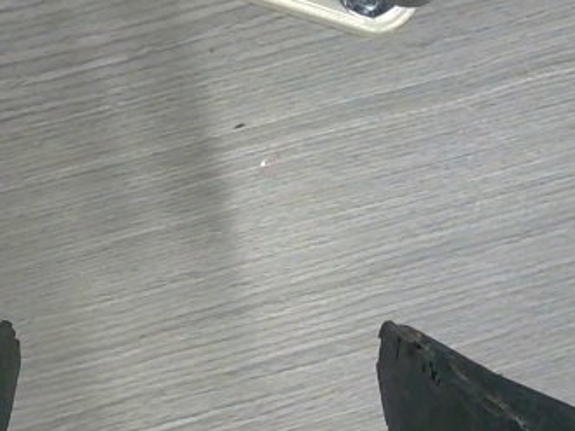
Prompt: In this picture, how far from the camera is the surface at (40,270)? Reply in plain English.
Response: The surface at (40,270) is at a depth of 257 mm.

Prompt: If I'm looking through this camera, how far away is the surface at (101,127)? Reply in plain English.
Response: From where the picture was taken, the surface at (101,127) is about 254 mm away.

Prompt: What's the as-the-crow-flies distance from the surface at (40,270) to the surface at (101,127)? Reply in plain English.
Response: The actual distance between the surface at (40,270) and the surface at (101,127) is close to 61 mm.

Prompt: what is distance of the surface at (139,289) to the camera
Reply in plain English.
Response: The depth of the surface at (139,289) is 266 mm.

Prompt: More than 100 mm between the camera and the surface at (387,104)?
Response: yep

